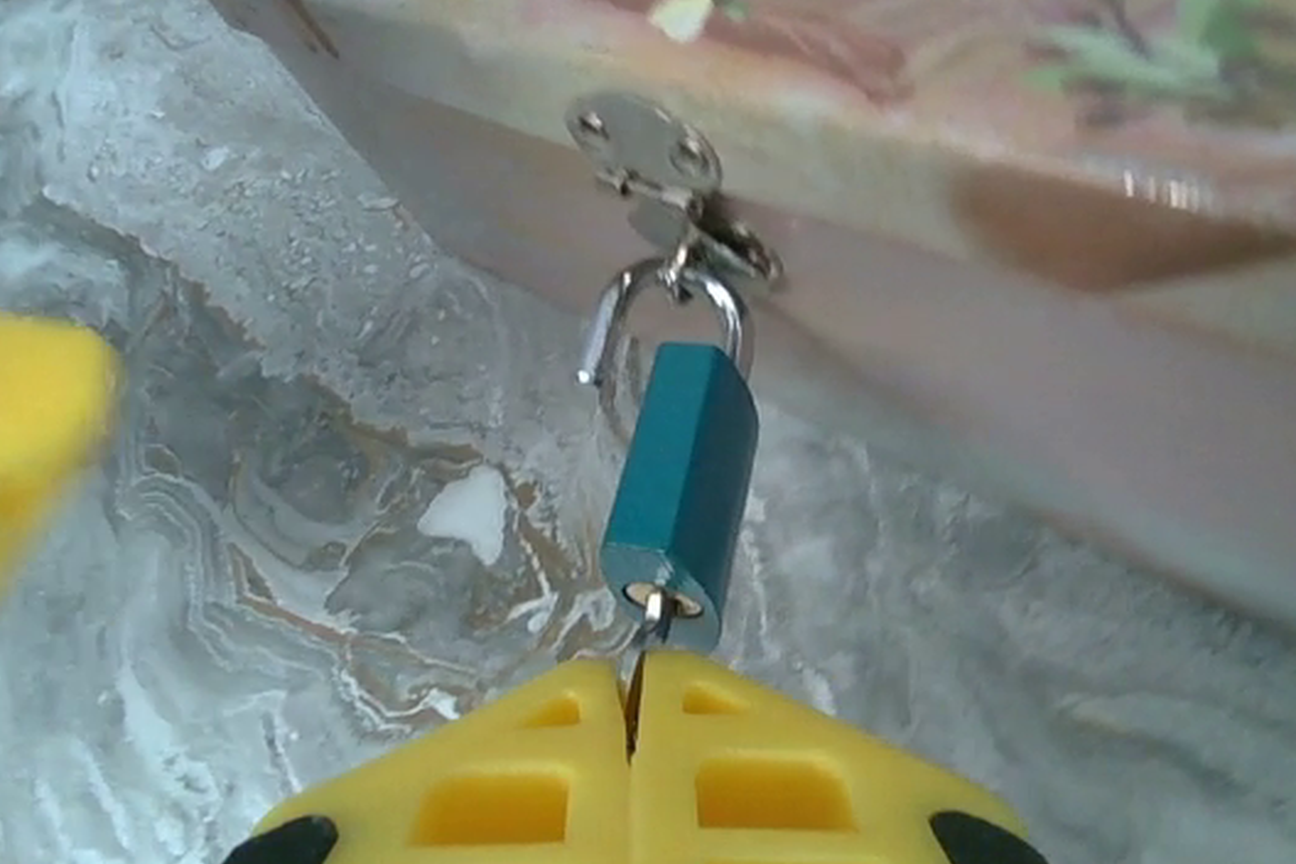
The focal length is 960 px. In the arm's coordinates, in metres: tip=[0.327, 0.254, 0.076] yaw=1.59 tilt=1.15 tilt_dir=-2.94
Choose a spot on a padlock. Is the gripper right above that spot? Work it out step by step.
Padlock: at (678, 479)
Going straight down, the gripper lands at: (784, 834)
Gap right in the image: about 0.009 m (measured in the arm's xy plane; from this camera angle, the point appears left of the landing spot)
Gap up in the image: about 0.019 m
Image right, in the arm's axes = (cos(yaw), sin(yaw)) = (cos(1.59), sin(1.59)) = (-0.019, 1.000)
Image up, in the arm's axes = (-sin(yaw), cos(yaw)) = (-1.000, -0.019)
Move = gap right * image right + gap up * image up = 0.009 * (-0.019, 1.000) + 0.019 * (-1.000, -0.019) = (-0.019, 0.009) m
New position = tip + move = (0.327, 0.254) + (-0.019, 0.009) = (0.308, 0.263) m
Distance to move = sqrt((-0.019)^2 + 0.009^2) = 0.021 m
Lined up (within 0.02 m)? 0.021 >= 0.02, so no
